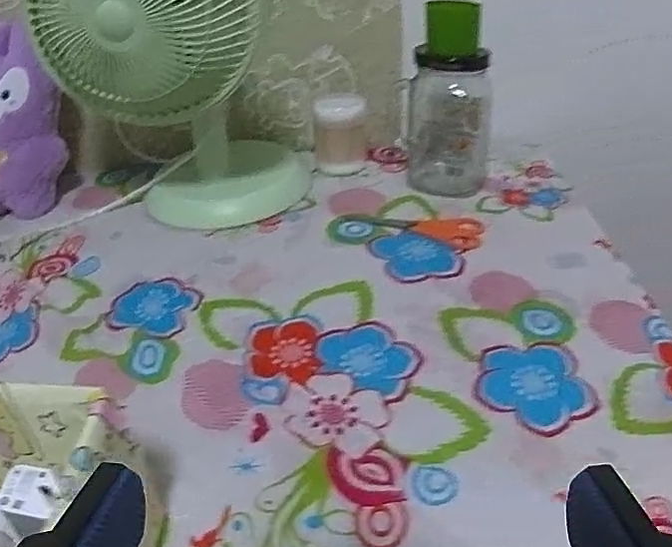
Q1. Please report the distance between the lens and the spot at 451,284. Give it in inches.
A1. 18.3 inches

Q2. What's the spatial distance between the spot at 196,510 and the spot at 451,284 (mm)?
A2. 257 millimeters

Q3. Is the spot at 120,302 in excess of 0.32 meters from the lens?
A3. Yes

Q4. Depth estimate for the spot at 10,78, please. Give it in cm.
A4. 56.6 centimeters

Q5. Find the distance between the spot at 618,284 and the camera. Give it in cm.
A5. 45.7 centimeters

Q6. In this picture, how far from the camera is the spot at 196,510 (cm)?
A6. 30.6 centimeters

